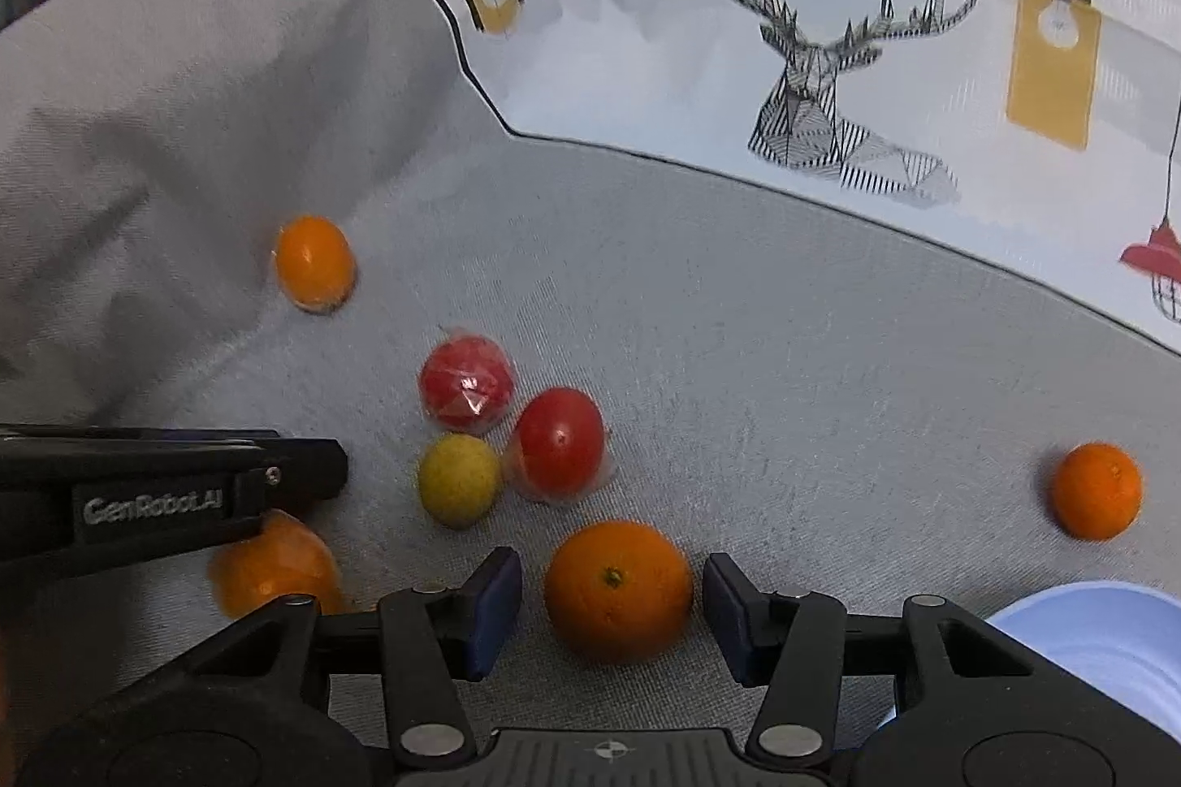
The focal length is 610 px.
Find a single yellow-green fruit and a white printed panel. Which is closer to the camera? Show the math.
Single yellow-green fruit: at (459, 478), depth ≈ 16.9 cm
White printed panel: at (821, 41), depth ≈ 31.5 cm
Compare the depths: 16.9 < 31.5
Closer to the camera: single yellow-green fruit
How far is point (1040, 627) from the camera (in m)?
0.133
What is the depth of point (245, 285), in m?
0.229
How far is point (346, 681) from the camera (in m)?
0.144
